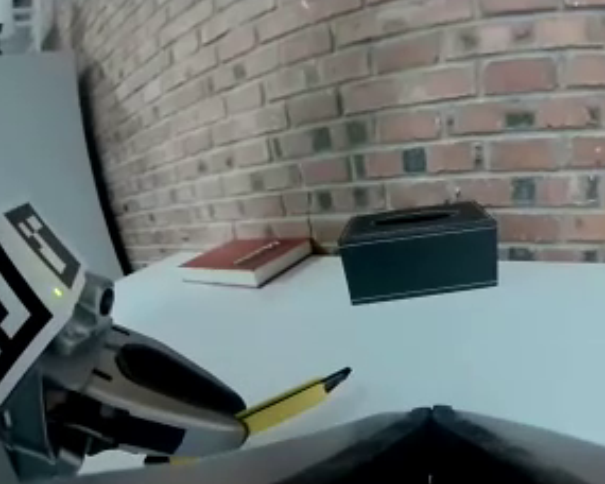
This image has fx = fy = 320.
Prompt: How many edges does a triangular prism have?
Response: Nine edges

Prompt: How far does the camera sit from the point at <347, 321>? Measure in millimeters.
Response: 397 mm

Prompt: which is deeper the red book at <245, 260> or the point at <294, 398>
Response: the red book

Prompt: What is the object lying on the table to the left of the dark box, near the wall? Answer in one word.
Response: Book

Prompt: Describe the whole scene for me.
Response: A white table stands against a brick wall, with a red book and a black box with a slot in its top near the back. At the lower left, a gripper is by a slim yellow object with a dark tip. Black and white square markers are visible at the left edge.

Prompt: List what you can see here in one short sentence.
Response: There is a red book, a black box, a yellow tool with a dark tip, robot gripper parts and a white table by a brick wall.

